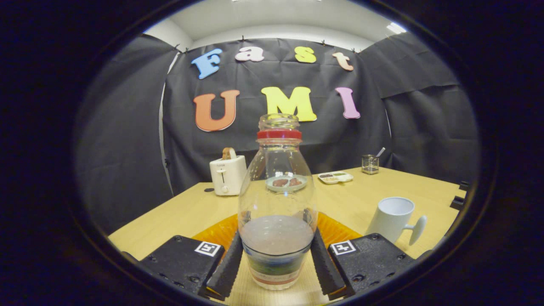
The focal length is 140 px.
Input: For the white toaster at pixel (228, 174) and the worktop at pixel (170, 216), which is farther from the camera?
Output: the white toaster
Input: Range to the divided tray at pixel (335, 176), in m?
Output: approximately 0.640 m
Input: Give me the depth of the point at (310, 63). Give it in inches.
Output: approximately 33.4 in
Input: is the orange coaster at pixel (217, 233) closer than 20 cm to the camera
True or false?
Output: true
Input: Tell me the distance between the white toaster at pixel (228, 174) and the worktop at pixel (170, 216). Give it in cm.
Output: approximately 30.0 cm
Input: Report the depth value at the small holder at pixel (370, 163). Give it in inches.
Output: approximately 24.5 in
